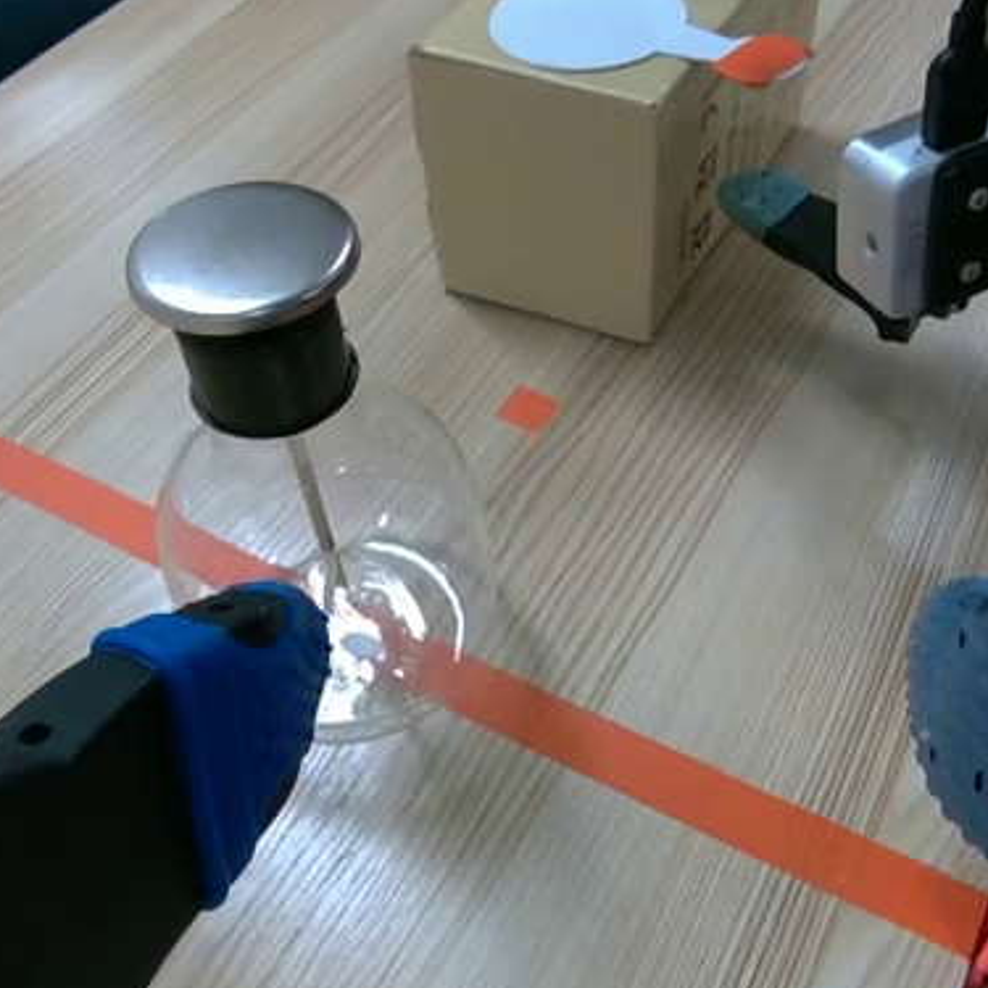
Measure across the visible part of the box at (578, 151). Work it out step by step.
Physical size ≈ 13.7 cm
Opposite edges: (420, 44), (712, 242)
Size in the image = √((712 − 420)² + (242 − 44)²) = 353 px
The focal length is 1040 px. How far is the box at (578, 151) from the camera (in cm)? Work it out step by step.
Distance from the camera = focal length × physical size / size in the image = 1040 × 13.7 / 353 = 40.4 cm
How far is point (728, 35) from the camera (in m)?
0.363
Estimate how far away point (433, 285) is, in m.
0.440
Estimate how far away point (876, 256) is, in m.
0.261
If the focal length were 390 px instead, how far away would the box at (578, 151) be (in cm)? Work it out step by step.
Distance from the camera = focal length × physical size / size in the image = 390 × 13.7 / 353 = 15.1 cm
